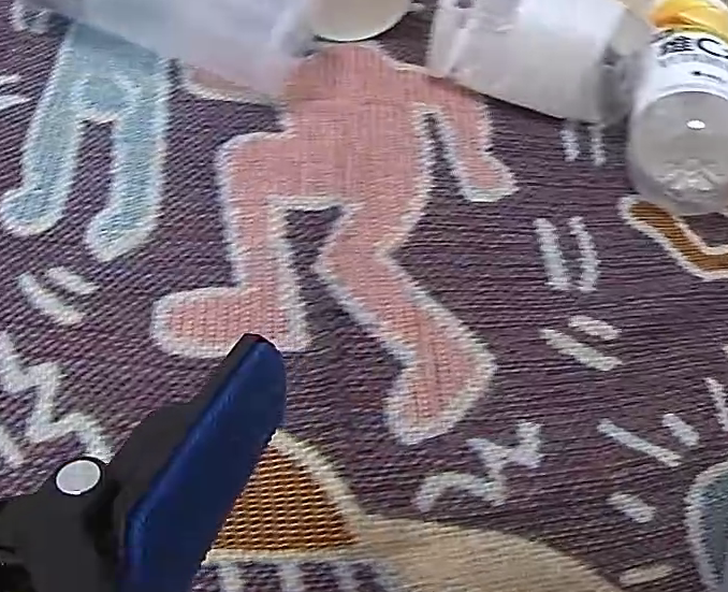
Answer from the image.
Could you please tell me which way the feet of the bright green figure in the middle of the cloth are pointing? The figure in the middle of the cloth is pink rather than bright green, and its feet point towards the left and lower left.
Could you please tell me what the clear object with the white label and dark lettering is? It is a clear bottle.
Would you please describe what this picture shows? A blue and black gripper jaw reaches over a purple cloth with cartoon-like figures on it, with a bottle and some translucent containers along the top edge.
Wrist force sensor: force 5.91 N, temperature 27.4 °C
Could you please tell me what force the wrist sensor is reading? The wrist sensor is reading a force of 5.91 N.
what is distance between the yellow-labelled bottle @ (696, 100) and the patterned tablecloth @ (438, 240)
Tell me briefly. It comes to 131 millimetres.
